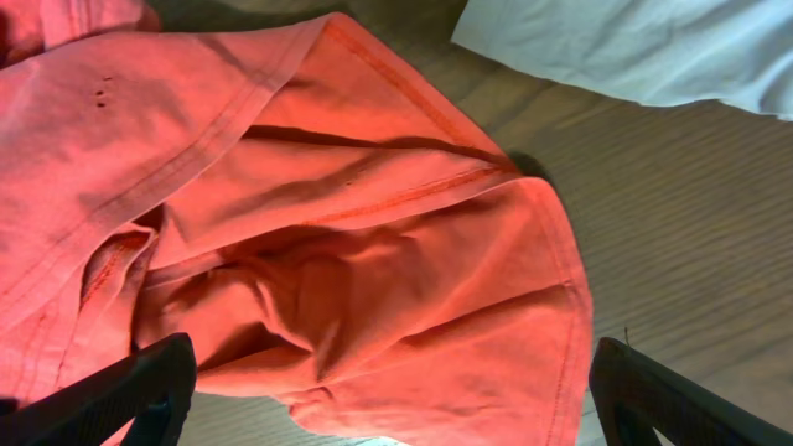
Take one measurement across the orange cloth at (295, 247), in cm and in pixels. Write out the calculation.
True span ≈ 21.9 cm
Endpoints: (295, 25), (295, 419)
Span in pixels = 419 - 25 = 394 px
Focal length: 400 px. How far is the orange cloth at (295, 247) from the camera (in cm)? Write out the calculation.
Depth = focal length × true span / span in pixels = 400 × 21.9 / 394 = 22.2 cm
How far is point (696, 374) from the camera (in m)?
0.226
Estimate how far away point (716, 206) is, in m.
0.212
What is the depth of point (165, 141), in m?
0.180
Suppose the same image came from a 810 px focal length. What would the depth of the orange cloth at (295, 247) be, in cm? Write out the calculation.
Depth = focal length × true span / span in pixels = 810 × 21.9 / 394 = 45.0 cm
